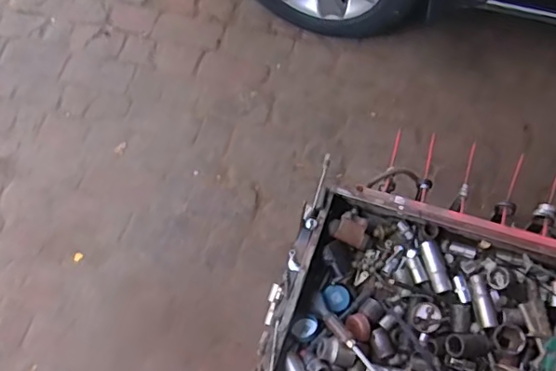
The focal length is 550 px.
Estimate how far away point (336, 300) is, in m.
0.776
